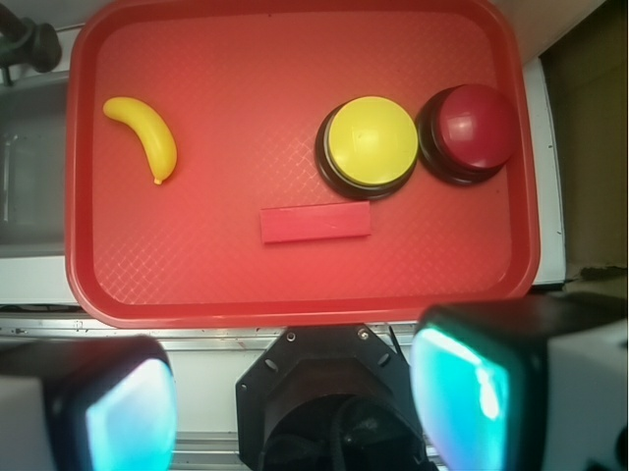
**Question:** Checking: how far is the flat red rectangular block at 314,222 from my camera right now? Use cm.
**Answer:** Estimated at 28.7 cm.

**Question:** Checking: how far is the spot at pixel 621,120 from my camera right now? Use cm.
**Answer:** Estimated at 23.8 cm.

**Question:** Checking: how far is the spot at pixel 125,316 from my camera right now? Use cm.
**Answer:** Estimated at 28.4 cm.

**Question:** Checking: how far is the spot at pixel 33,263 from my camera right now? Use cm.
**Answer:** Estimated at 31.3 cm.

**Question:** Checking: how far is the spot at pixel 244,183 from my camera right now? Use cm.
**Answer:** Estimated at 29.7 cm.

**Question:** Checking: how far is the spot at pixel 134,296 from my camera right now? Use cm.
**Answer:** Estimated at 29.4 cm.

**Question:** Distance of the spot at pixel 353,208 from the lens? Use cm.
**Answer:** Estimated at 28.7 cm.

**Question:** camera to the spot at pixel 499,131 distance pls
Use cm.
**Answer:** About 27.0 cm from the camera.

